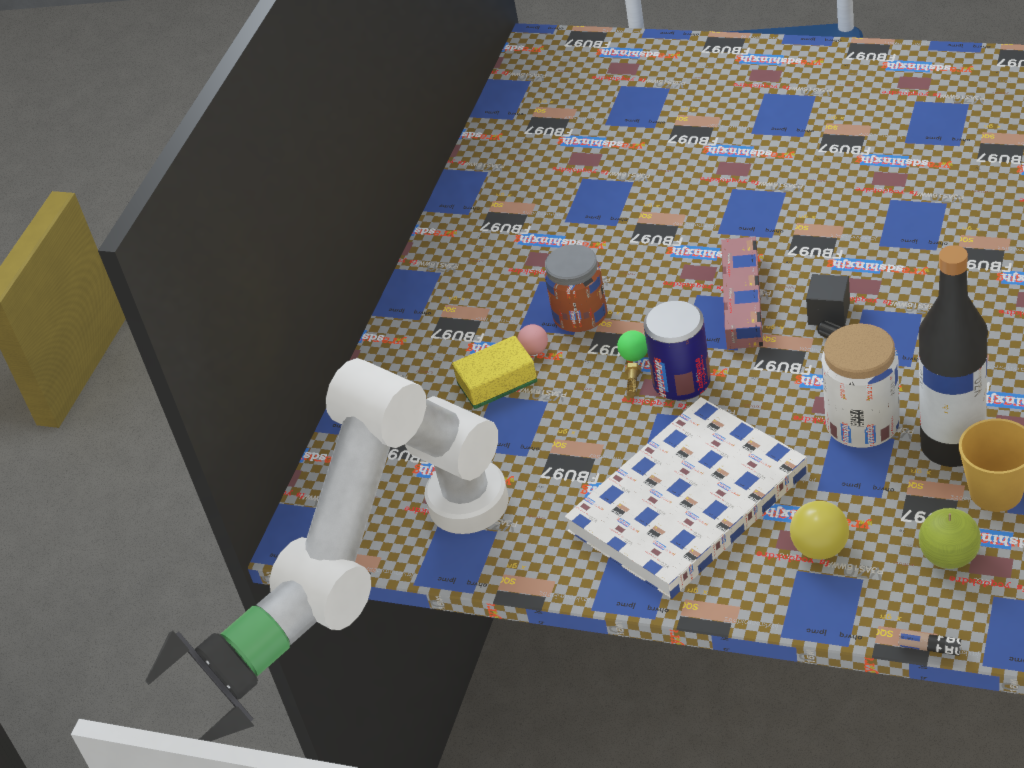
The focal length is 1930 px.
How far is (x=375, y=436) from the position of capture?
2.094m

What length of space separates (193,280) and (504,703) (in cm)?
123.2

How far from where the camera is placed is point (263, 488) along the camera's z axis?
2358 mm

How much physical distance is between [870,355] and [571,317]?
0.439 metres

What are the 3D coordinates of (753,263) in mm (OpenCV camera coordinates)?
(316, -158, 2525)

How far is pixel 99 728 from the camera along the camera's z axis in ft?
6.628

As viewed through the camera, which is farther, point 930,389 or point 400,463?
point 400,463

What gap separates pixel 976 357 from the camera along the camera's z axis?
7.068 feet

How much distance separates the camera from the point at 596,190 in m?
2.740

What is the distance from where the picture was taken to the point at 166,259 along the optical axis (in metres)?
2.072

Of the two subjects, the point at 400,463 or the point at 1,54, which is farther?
the point at 1,54

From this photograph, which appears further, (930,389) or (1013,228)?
(1013,228)

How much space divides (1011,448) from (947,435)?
0.073 metres

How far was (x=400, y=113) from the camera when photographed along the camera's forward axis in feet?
8.703

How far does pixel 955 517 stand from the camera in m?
2.139

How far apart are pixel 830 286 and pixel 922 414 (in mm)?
270

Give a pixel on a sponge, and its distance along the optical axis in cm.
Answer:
(494, 372), 245.4 cm

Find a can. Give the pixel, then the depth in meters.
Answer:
(677,350), 2.353 meters

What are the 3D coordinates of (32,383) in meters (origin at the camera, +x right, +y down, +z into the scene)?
(-0.916, -0.001, 3.684)
